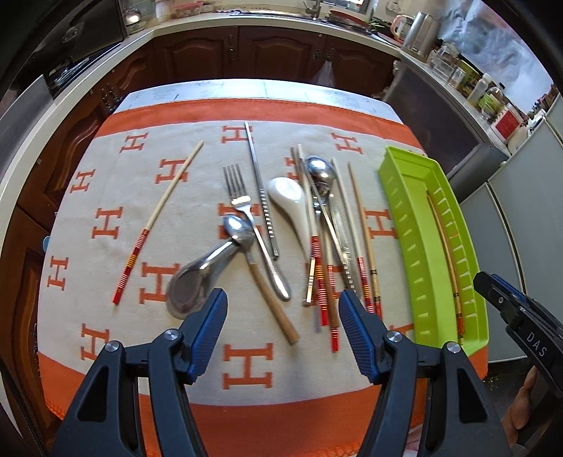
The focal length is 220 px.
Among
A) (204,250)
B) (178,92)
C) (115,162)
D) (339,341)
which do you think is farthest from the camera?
(178,92)

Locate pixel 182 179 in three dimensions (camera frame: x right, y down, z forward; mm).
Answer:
(-124, -75, 247)

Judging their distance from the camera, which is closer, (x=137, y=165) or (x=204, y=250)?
(x=204, y=250)

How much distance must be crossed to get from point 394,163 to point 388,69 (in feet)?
3.060

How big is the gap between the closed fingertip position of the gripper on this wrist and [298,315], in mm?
82

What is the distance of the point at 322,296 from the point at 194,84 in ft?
1.594

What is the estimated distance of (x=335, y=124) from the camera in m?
0.337

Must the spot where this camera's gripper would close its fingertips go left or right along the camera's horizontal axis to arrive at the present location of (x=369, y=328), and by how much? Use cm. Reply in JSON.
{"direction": "right", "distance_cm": 3.8}

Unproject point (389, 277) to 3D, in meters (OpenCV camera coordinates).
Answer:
(0.129, 0.045, 0.230)

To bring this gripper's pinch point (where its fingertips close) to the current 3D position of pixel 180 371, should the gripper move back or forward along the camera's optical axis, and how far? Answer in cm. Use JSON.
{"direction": "back", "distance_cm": 7.2}

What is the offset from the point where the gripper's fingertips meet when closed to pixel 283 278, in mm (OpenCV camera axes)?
(4, 5, 82)

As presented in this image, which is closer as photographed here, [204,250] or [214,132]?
[204,250]

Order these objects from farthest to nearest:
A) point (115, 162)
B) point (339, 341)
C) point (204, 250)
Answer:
point (115, 162) → point (204, 250) → point (339, 341)

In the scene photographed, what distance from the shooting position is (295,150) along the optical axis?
0.959 feet

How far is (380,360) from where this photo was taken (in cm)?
6.5

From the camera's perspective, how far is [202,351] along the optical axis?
7.3 centimetres

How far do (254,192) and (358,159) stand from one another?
17.3 centimetres

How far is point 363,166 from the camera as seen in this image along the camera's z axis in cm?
30.0

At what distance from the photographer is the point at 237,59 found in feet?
2.164

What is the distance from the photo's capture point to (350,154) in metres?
0.307

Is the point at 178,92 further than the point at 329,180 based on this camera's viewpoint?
Yes

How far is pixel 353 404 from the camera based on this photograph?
0.539ft

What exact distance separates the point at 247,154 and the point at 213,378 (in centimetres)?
26.9

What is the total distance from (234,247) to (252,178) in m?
0.096

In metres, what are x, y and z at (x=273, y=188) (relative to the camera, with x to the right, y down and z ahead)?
(-0.008, -0.057, 0.245)

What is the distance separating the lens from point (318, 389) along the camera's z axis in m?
0.170

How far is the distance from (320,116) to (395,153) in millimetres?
154
